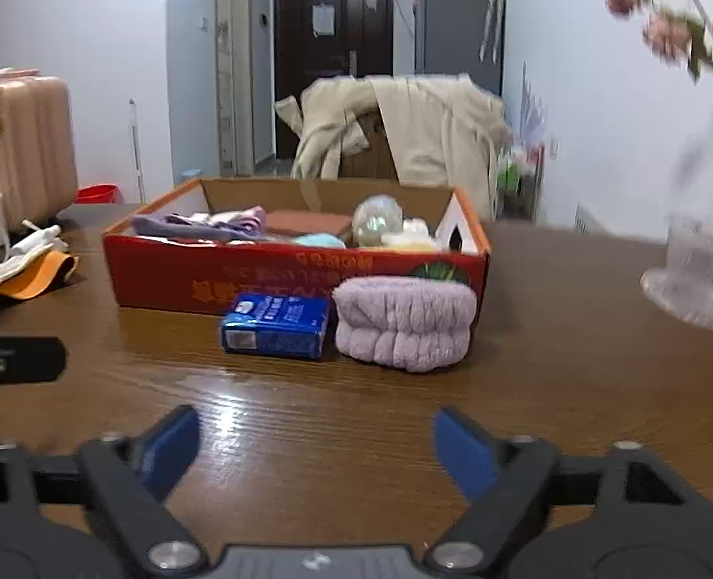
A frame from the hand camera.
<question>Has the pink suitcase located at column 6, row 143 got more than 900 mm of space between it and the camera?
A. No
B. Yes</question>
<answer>A.</answer>
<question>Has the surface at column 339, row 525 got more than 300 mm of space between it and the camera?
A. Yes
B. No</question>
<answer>B.</answer>
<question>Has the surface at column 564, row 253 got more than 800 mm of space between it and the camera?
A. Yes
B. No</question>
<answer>B.</answer>
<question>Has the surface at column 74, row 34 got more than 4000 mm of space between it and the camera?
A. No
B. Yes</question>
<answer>A.</answer>
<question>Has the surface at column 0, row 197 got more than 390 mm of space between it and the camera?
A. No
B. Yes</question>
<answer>B.</answer>
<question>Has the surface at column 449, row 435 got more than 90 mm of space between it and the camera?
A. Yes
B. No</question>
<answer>A.</answer>
